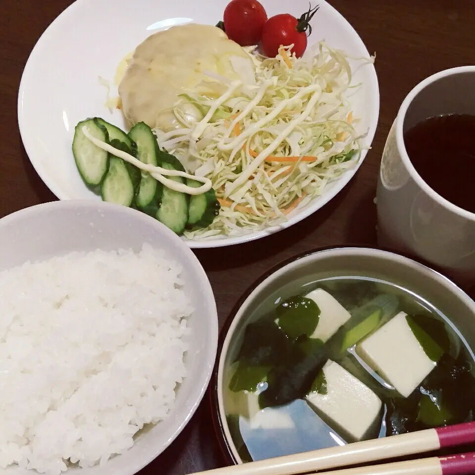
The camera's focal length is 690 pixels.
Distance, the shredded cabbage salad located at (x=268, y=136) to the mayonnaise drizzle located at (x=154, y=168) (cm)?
6.4cm.
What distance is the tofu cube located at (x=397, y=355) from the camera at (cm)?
25.8cm.
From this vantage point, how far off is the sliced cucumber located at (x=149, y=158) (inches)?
12.6in.
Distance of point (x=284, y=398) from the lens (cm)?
25.5cm.
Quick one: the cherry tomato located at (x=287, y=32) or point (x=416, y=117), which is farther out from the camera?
The cherry tomato located at (x=287, y=32).
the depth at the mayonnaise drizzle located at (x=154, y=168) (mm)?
313mm.
